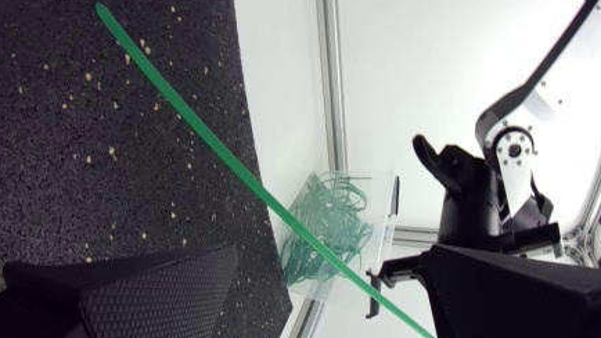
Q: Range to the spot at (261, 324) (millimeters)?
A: 445
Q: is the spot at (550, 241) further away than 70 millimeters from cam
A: yes
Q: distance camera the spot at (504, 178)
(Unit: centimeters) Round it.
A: 23
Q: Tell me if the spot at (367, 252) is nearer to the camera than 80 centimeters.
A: yes
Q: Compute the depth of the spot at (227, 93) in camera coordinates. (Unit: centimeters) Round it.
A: 34
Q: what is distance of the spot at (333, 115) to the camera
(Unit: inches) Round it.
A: 29
